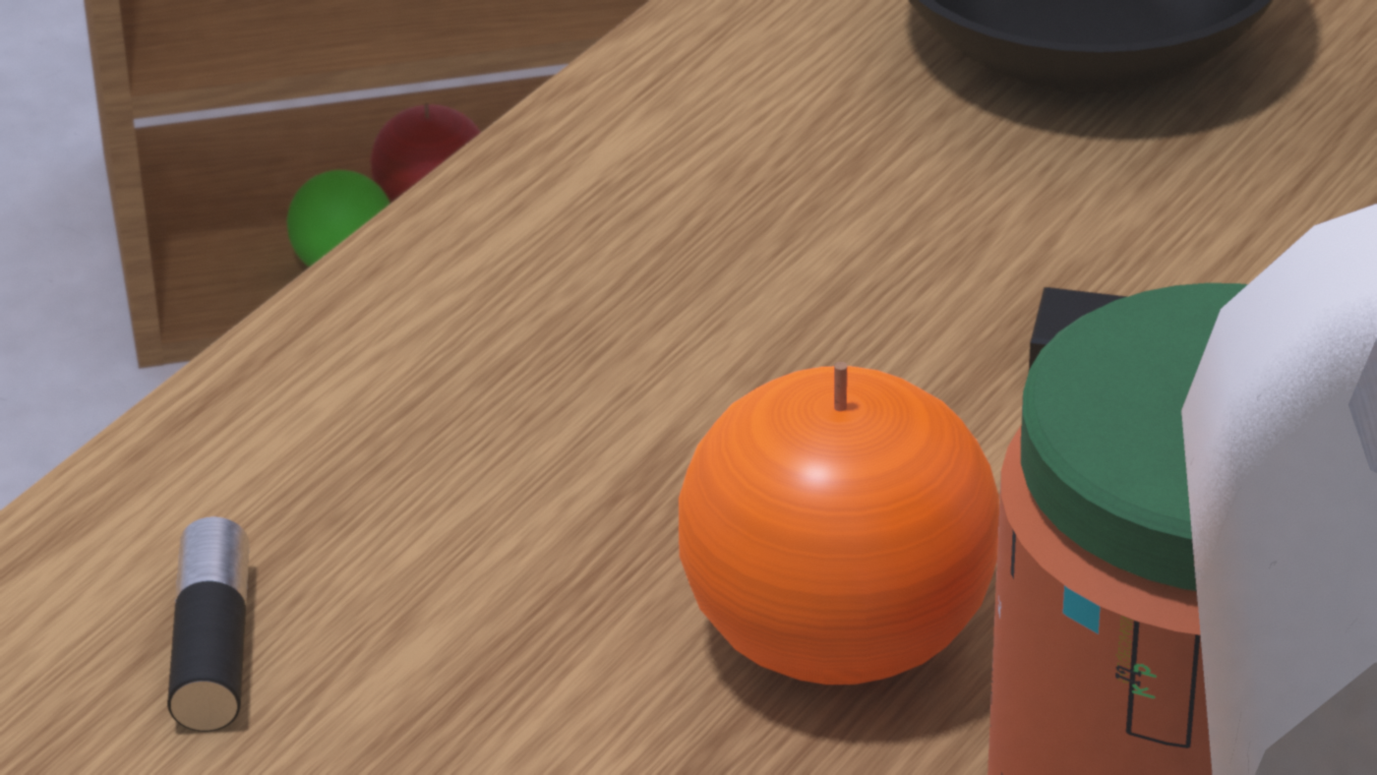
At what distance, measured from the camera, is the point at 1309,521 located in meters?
0.536

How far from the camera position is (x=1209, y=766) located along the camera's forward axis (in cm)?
66.7

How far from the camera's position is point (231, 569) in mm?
774

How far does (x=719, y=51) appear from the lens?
0.948 metres

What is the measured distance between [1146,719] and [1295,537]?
133 millimetres

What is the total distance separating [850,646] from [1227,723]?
0.662 ft

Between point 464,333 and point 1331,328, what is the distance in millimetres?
330

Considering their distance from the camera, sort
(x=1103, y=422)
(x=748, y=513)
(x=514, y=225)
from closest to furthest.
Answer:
(x=1103, y=422), (x=748, y=513), (x=514, y=225)

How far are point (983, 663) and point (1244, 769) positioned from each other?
24.6 cm

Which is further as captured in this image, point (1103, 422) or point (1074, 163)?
point (1074, 163)

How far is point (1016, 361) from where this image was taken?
2.776 feet

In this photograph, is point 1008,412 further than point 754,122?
No

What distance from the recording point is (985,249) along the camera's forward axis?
880 millimetres

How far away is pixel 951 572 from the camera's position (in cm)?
73.4

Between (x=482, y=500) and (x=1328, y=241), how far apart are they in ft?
0.905

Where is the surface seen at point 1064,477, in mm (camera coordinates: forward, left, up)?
(654, -64, -15)

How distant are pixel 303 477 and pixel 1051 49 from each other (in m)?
0.209

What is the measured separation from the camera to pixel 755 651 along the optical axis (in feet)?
2.439

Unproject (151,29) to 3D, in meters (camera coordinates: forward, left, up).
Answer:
(2.296, 0.321, 0.215)

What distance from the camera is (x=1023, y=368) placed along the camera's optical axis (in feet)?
2.770

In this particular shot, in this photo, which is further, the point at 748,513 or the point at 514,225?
the point at 514,225

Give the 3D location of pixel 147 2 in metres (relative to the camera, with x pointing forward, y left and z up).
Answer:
(2.320, 0.328, 0.233)

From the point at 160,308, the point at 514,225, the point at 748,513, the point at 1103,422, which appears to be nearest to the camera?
the point at 1103,422
